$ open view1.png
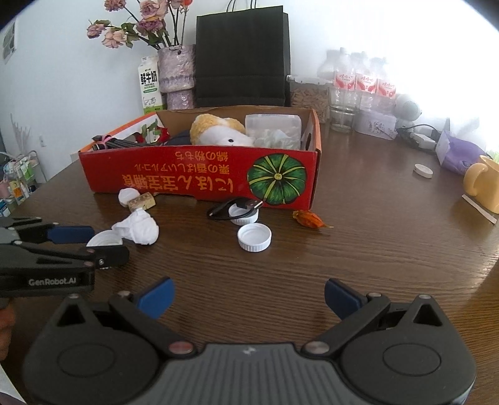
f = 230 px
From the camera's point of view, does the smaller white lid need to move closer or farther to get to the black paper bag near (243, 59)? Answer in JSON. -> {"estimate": "farther"}
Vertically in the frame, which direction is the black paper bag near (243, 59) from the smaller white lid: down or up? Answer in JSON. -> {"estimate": "up"}
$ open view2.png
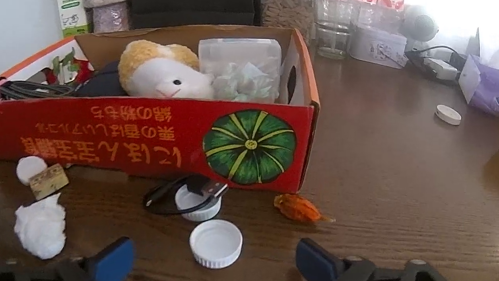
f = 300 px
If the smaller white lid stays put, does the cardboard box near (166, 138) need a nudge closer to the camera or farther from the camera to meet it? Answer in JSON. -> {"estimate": "farther"}
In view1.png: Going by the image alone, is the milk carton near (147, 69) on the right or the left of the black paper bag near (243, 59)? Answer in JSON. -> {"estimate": "left"}
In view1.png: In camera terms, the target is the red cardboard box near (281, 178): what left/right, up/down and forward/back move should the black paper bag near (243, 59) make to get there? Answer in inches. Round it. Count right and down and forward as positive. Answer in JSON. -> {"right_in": 2, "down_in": 15, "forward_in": -11}
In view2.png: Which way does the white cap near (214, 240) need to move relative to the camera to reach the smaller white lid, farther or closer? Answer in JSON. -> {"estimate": "farther"}
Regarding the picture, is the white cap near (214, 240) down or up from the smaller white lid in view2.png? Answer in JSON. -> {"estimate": "down"}
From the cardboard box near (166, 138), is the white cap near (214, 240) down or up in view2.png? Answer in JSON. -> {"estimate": "down"}
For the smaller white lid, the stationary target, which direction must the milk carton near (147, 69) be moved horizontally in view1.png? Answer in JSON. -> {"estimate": "right"}
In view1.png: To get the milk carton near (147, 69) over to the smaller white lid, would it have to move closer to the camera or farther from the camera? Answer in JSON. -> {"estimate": "closer"}
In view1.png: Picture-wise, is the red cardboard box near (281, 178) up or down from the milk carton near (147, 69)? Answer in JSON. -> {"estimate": "down"}
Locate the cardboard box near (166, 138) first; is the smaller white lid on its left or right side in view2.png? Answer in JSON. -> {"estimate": "right"}
